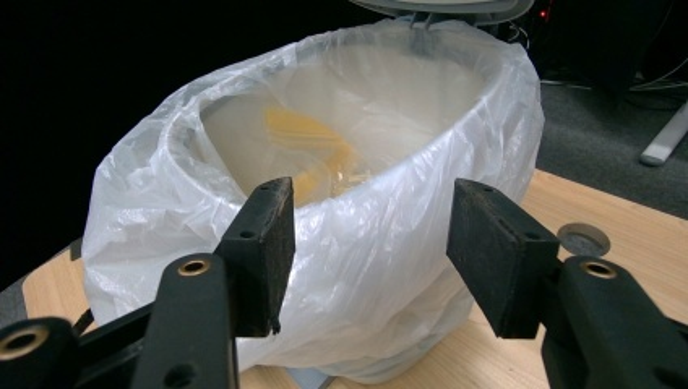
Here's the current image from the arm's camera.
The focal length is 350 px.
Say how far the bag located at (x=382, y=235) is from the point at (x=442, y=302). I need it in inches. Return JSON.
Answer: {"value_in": 3.5}
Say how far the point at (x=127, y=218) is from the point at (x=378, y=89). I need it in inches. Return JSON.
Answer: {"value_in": 9.0}
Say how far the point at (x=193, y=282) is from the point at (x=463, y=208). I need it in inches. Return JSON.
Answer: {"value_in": 2.7}
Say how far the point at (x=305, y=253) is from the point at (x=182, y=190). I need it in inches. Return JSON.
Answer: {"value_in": 3.4}
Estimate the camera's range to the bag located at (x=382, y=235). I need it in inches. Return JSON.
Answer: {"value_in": 5.4}
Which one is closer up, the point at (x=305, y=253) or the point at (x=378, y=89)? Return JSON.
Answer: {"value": "point at (x=305, y=253)"}
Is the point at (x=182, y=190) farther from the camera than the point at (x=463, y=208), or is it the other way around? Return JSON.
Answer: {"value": "point at (x=182, y=190)"}
